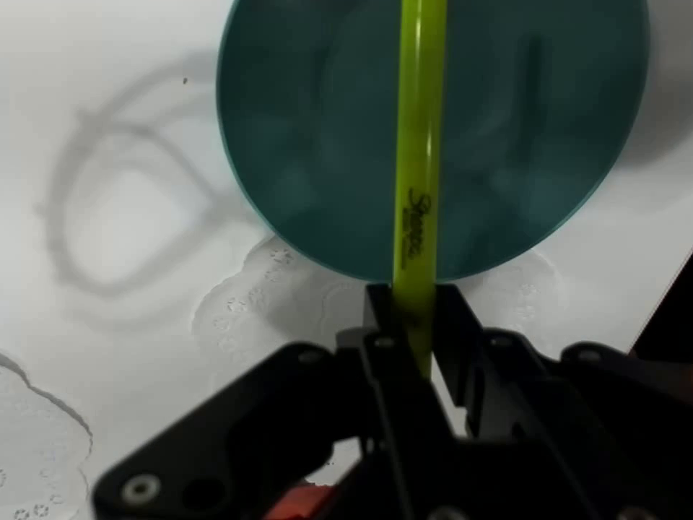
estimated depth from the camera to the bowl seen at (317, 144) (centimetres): 28.6
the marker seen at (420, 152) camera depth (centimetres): 14.9
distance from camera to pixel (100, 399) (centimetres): 36.9
